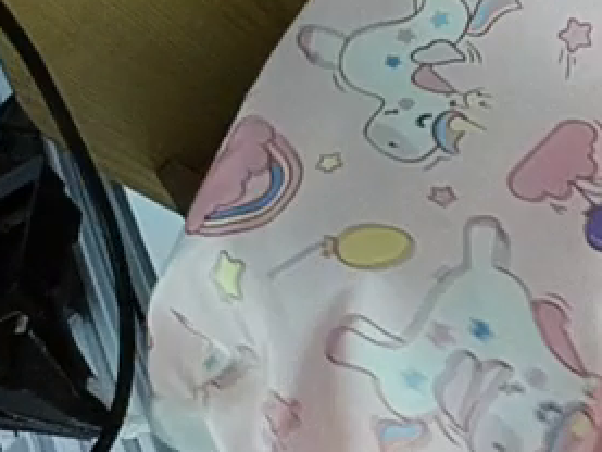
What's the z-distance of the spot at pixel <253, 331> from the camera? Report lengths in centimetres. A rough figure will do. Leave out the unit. 21
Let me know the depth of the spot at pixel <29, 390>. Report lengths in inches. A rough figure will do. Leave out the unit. 9
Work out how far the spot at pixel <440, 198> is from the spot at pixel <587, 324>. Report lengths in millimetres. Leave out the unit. 53
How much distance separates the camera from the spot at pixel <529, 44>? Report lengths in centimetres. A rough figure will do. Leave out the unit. 19
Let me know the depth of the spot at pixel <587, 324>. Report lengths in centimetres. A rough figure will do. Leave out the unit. 16
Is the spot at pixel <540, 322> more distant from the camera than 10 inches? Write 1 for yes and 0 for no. 0
